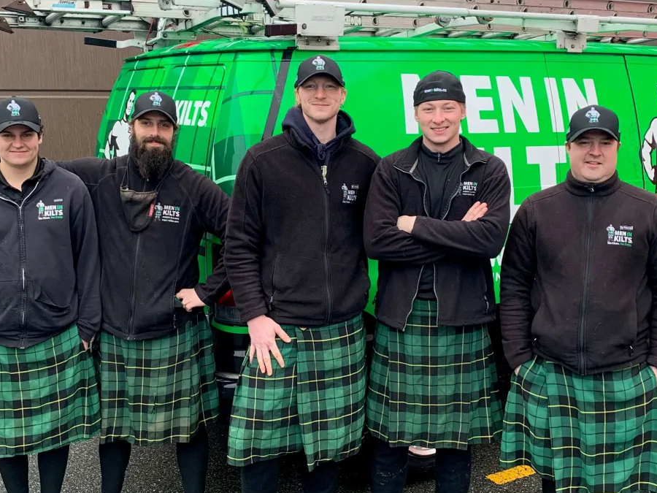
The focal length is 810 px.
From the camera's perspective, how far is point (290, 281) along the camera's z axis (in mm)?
3017

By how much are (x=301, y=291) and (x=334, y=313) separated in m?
0.15

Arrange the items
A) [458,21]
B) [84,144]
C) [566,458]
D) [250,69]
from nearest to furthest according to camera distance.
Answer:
1. [566,458]
2. [250,69]
3. [458,21]
4. [84,144]

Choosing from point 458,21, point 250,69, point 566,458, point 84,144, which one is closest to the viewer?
point 566,458

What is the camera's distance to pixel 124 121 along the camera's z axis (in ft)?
13.6

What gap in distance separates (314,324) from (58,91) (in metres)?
7.94

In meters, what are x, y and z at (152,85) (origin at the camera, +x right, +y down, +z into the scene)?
(-0.89, -0.81, 4.08)

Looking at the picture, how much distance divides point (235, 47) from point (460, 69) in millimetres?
1096

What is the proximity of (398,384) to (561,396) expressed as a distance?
0.60m

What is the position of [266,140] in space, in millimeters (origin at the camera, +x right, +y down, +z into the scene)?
(-238, -402, 3081)

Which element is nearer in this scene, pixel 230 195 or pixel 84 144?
pixel 230 195

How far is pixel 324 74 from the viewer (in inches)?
115

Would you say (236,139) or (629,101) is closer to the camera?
(236,139)

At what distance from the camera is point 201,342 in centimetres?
343

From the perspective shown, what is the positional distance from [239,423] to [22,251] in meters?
1.06

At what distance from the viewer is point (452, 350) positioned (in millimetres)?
3106

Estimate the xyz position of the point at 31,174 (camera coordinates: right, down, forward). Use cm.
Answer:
(-117, -28, 320)

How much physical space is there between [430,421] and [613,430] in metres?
0.66

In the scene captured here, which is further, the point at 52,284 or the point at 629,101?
the point at 629,101

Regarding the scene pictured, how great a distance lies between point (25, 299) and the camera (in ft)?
10.2

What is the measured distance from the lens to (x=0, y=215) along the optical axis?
3113 millimetres

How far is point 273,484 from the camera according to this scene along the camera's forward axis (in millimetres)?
3189

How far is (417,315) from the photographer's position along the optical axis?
10.1 feet
